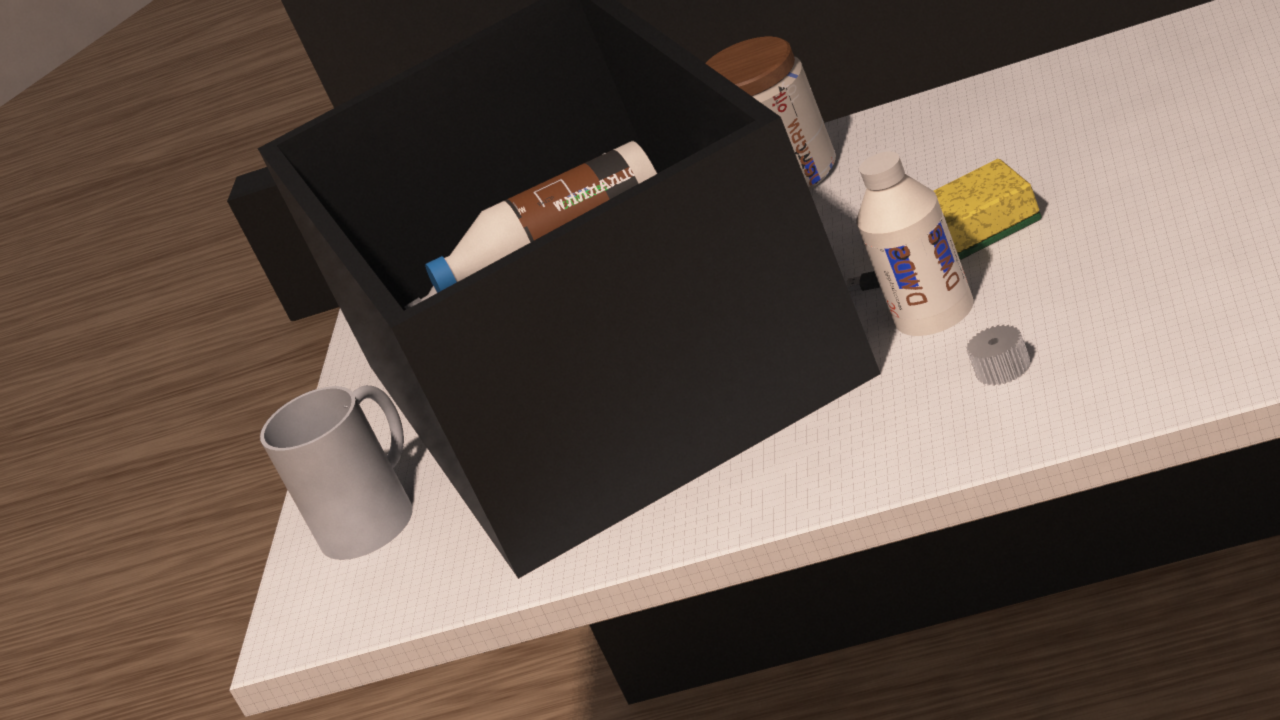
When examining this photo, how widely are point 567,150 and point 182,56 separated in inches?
124.96

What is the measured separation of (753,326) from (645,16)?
649 millimetres

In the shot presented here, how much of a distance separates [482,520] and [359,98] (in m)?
0.403

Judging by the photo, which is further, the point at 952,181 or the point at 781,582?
the point at 781,582

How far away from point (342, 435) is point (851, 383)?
0.371m

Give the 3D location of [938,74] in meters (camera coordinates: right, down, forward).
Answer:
(0.280, -0.268, 2.309)

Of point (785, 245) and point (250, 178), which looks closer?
point (785, 245)

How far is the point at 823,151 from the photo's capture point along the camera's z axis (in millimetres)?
2037

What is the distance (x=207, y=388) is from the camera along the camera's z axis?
3.774m

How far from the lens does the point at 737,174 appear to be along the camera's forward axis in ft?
5.478

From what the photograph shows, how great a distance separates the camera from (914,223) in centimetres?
174.5

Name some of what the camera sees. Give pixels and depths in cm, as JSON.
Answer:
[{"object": "bottle", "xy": [911, 249], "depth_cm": 175.4}, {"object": "gear", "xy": [998, 355], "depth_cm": 169.4}]

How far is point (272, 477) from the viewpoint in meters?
3.470

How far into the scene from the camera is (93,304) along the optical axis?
4194 millimetres

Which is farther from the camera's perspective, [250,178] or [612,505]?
[250,178]

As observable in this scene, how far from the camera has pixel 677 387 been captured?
1.716 metres

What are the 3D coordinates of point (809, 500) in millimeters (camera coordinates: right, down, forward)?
(116, 96, 1676)

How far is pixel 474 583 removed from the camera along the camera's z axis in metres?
1.744
